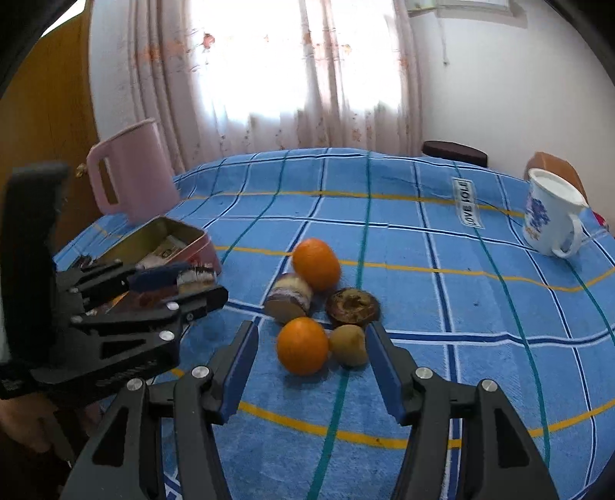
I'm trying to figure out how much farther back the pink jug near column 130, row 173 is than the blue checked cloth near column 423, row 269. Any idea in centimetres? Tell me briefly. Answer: 14.0 centimetres more distance.
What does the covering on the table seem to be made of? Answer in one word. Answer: Fabric
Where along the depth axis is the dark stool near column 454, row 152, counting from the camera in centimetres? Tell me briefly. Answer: 145.2 centimetres or so.
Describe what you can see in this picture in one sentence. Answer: Black gripper fingers reach towards a cluster of small round objects, two of them orange, on a table with a blue checked cloth, with a pink jug and a tin on the left, a white mug on the right and a curtained window behind.
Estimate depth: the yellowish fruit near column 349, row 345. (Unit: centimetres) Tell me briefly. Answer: It's about 13.9 centimetres away.
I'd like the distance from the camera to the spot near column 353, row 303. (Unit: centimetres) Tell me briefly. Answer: Its depth is about 16.5 centimetres.
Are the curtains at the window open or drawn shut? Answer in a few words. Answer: Drawn shut
